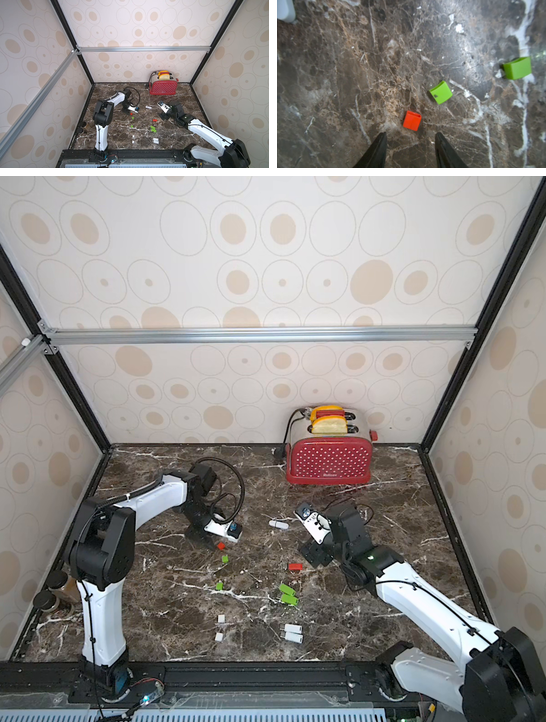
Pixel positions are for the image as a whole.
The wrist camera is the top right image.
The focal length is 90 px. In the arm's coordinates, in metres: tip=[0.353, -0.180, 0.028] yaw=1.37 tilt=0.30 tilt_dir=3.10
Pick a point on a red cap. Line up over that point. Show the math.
Red cap: at (411, 120)
Where the gripper would land: (410, 128)
Error right in the image ≈ 0.001 m
Error up in the image ≈ 0.009 m
Image right, in the arm's axes = (cos(yaw), sin(yaw)) = (cos(1.37), sin(1.37)) = (0.199, 0.980)
Image up, in the arm's axes = (-sin(yaw), cos(yaw)) = (-0.980, 0.199)
Move = error right × image right + error up × image up = 0.001 × (0.199, 0.980) + 0.009 × (-0.980, 0.199) = (-0.009, 0.003) m
New position = tip + move = (0.353, -0.180) + (-0.009, 0.003) = (0.344, -0.177) m
Distance to move = √((-0.009)² + 0.003²) = 0.009 m
Already lined up (within 0.02 m)? 0.009 < 0.02, so yes
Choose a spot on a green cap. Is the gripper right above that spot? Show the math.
Green cap: at (441, 92)
Where the gripper would land: (410, 128)
Error right in the image ≈ 0.031 m
Error up in the image ≈ 0.041 m
Image right, in the arm's axes = (cos(yaw), sin(yaw)) = (cos(1.37), sin(1.37)) = (0.199, 0.980)
Image up, in the arm's axes = (-sin(yaw), cos(yaw)) = (-0.980, 0.199)
Move = error right × image right + error up × image up = 0.031 × (0.199, 0.980) + 0.041 × (-0.980, 0.199) = (-0.034, 0.039) m
New position = tip + move = (0.353, -0.180) + (-0.034, 0.039) = (0.319, -0.141) m
Distance to move = √((-0.034)² + 0.039²) = 0.052 m
Lined up (within 0.02 m)? 0.052 ≥ 0.02, so no
